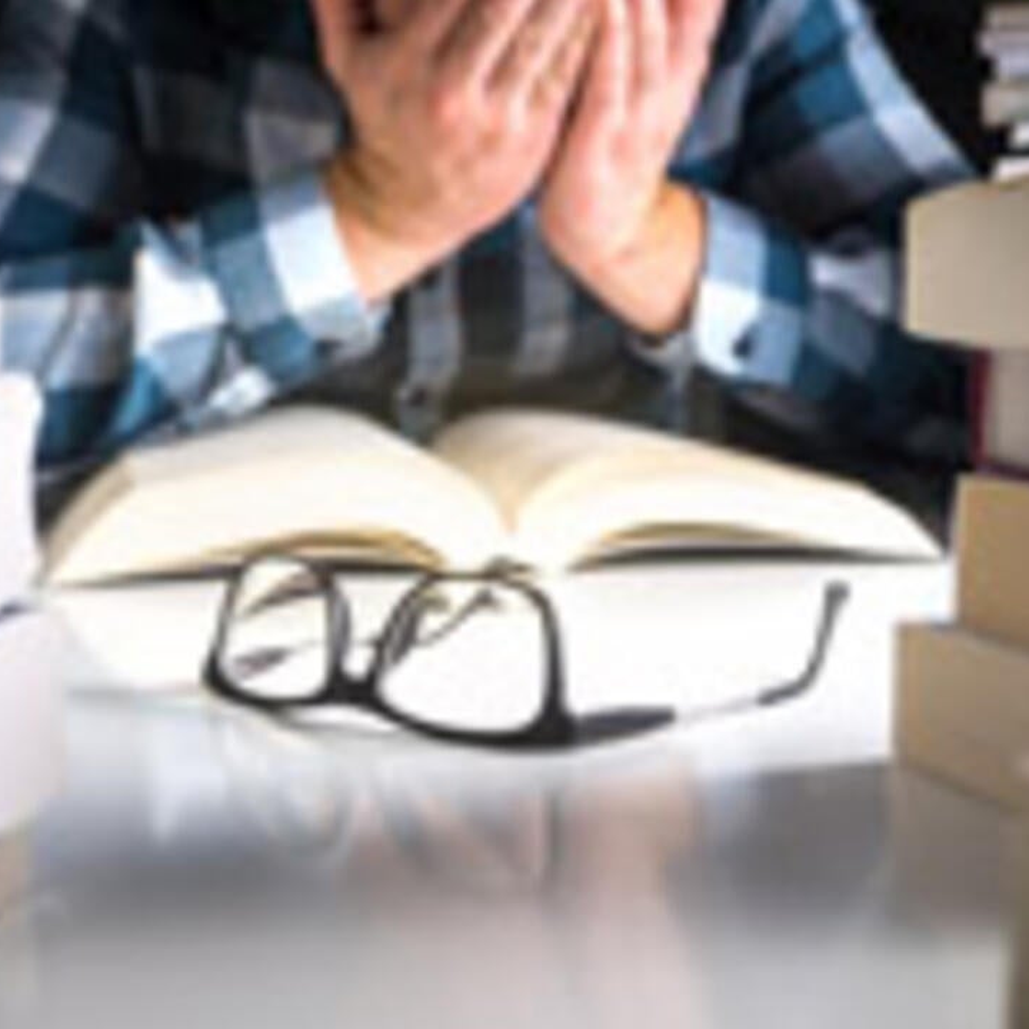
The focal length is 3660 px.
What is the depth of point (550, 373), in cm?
182.7
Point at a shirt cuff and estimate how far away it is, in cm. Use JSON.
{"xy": [287, 279], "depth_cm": 158.0}
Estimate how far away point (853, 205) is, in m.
1.738
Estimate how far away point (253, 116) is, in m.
1.803
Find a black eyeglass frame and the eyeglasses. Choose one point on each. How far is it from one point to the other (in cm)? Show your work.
Black eyeglass frame: at (555, 691), depth ~ 98.3 cm
Eyeglasses: at (439, 659), depth ~ 110.5 cm
Difference in the image plane ~ 3.2 cm
Depth difference = 110.5 - 98.3 = 12.2 cm
Total distance = sqrt(difference in the image plane**2 + depth difference**2) = sqrt(3.2**2 + 12.2**2) = 12.6 cm
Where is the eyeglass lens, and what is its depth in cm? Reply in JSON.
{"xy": [468, 658], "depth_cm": 110.8}
